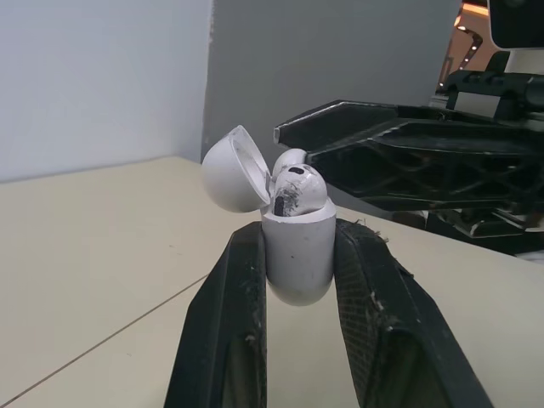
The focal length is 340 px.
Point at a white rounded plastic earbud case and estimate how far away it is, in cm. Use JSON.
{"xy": [299, 229], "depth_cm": 7.9}
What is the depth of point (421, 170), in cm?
9.2
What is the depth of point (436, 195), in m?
0.097
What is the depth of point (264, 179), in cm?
8.7
